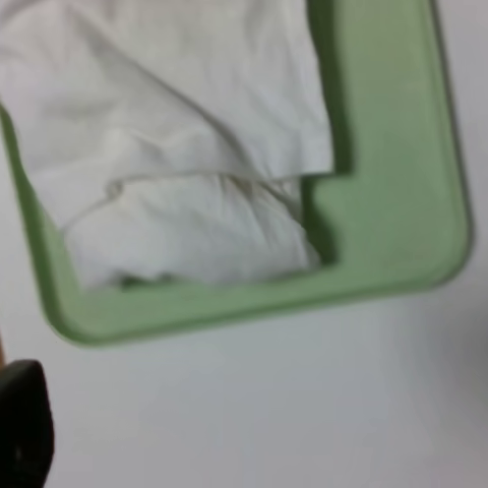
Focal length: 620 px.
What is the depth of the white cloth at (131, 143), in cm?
33.7
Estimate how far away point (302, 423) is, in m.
0.37
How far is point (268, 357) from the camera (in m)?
0.36
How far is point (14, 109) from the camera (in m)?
0.33
